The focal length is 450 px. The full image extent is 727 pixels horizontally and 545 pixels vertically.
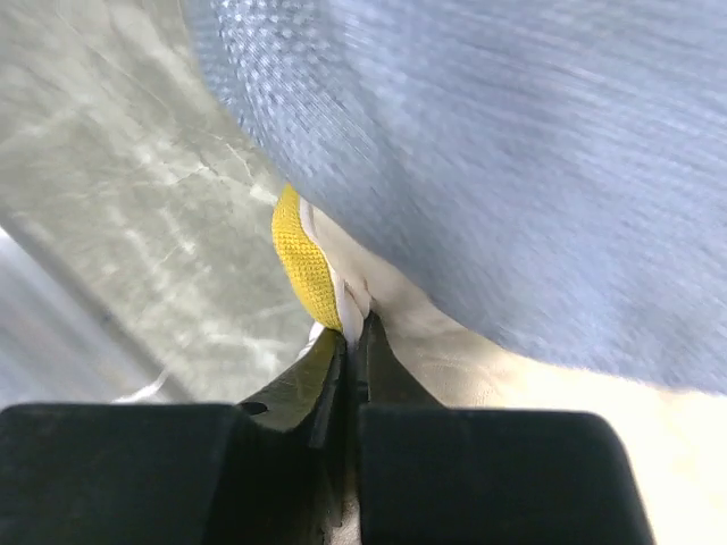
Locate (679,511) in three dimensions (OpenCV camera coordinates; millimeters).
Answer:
(148, 116, 213)

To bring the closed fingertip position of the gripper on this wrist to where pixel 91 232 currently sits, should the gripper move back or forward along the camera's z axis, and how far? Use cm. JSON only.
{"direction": "forward", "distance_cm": 2.7}

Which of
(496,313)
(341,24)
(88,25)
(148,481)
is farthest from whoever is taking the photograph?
(88,25)

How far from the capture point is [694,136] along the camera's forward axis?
0.345 feet

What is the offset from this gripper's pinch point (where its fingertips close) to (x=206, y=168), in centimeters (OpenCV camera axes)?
(-5.5, -5.5, 1.2)

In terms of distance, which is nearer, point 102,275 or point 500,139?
point 500,139

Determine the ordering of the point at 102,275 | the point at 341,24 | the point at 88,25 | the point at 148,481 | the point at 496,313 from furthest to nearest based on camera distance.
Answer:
the point at 102,275, the point at 88,25, the point at 496,313, the point at 341,24, the point at 148,481

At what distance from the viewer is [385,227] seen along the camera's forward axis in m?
0.099

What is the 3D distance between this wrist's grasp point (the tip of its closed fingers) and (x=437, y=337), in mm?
33

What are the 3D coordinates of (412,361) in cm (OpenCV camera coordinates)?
(1.5, 3.4, 16.5)

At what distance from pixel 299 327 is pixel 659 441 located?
16.8 centimetres

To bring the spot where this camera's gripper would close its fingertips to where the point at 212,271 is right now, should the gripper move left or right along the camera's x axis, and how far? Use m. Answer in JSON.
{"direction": "left", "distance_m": 0.060}

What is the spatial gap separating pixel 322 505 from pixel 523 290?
0.068 metres

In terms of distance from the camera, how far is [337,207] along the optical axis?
0.318 feet

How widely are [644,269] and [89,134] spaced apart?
182mm

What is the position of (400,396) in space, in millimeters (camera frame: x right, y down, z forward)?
(5, 23, 81)

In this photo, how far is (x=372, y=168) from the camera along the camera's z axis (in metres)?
0.094

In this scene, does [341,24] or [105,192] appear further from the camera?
[105,192]

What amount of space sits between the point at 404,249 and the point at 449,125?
0.094 feet

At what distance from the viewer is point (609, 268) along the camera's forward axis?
0.112 metres

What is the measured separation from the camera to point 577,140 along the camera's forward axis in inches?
4.11

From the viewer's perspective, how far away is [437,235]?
10.2 centimetres

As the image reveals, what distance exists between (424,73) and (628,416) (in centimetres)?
17.4

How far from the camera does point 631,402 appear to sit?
189 mm

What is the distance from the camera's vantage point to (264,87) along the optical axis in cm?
9.1

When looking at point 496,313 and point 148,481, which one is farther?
point 496,313

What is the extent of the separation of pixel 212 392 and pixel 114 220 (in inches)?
3.68
